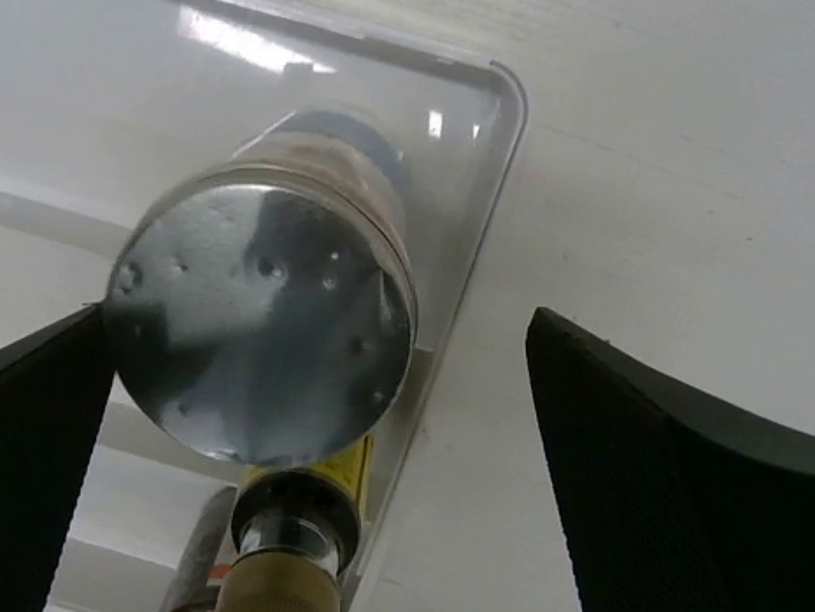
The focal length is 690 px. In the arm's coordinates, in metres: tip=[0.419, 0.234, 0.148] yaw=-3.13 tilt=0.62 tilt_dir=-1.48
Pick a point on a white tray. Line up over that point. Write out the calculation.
White tray: at (4, 85)
Spot straight below the gripper: (320, 321)
Error right in the picture ≈ -0.137 m
Error up in the picture ≈ 0.046 m
Picture right, in the arm's axes = (cos(yaw), sin(yaw)) = (cos(-3.13), sin(-3.13)) = (-1.000, -0.012)
Picture up, in the arm's axes = (-sin(yaw), cos(yaw)) = (0.012, -1.000)
Move = error right · picture right + error up · picture up = -0.137 · (-1.000, -0.012) + 0.046 · (0.012, -1.000) = (0.138, -0.044) m
Target = tip + move = (0.419, 0.234) + (0.138, -0.044) = (0.557, 0.190) m
Length of the move = √(0.138² + (-0.044)²) = 0.145 m
Lined up already (within 0.02 m)? 0.145 ≥ 0.02, so no
